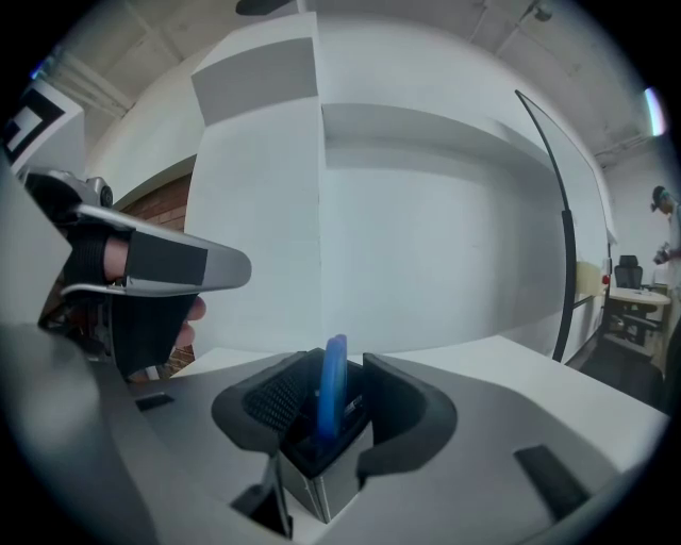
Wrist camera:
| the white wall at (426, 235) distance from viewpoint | 20.1 inches |
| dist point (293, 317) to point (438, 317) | 20.0 inches |
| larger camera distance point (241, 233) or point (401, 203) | point (401, 203) |
